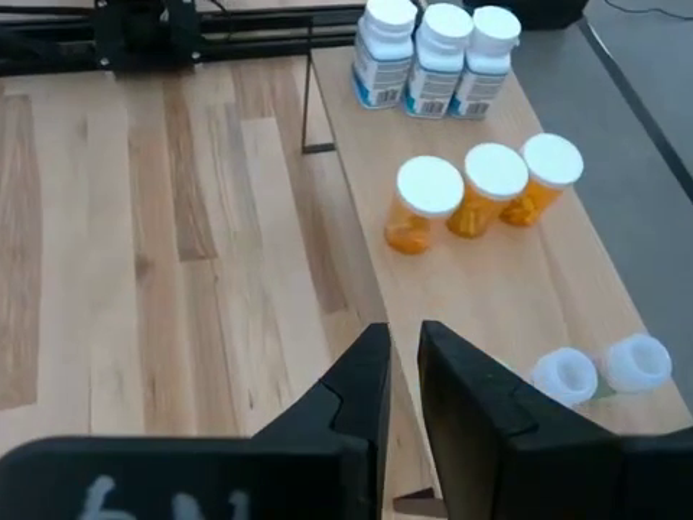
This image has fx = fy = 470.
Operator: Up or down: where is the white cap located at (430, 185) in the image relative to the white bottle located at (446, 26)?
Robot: down
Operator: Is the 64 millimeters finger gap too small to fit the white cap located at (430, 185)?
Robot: no
